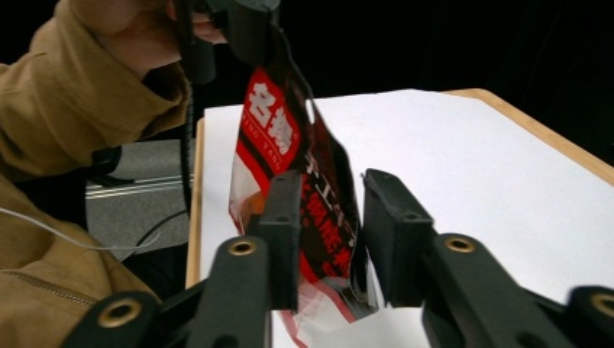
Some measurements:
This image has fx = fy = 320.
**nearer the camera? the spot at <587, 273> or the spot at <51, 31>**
the spot at <51, 31>

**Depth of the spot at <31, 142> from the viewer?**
29.6 cm

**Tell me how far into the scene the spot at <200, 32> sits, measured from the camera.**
21.2 cm

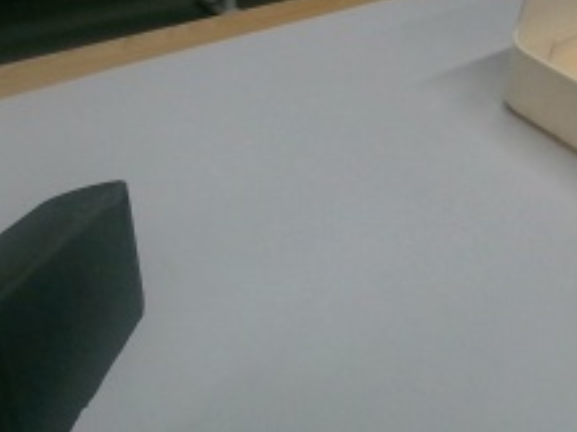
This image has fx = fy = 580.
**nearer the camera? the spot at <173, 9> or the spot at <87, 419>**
the spot at <87, 419>

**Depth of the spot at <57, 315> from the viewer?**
7.4 cm

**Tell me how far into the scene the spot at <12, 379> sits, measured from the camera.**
6.5 cm

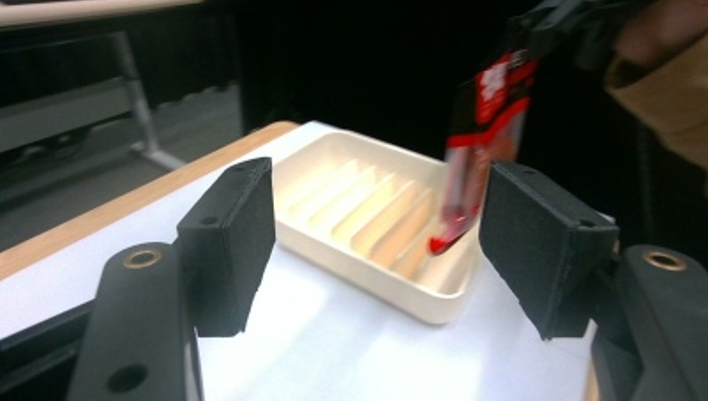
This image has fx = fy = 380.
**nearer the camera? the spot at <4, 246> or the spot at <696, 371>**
the spot at <696, 371>

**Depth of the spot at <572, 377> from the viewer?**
32.0 cm

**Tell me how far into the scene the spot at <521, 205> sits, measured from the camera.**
8.9 cm

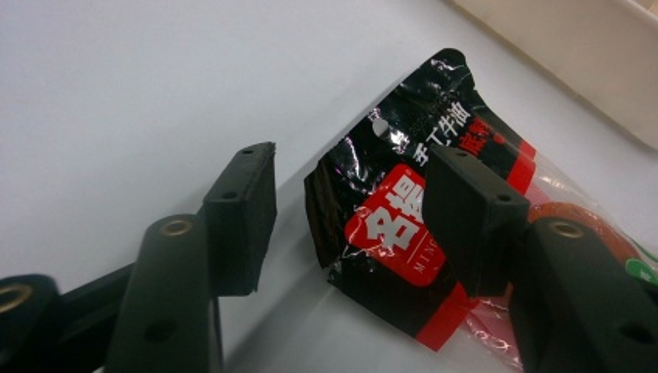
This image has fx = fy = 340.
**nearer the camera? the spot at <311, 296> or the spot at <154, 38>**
the spot at <311, 296>

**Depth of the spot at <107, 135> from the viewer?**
11.9 cm

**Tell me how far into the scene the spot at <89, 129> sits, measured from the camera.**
11.8 cm

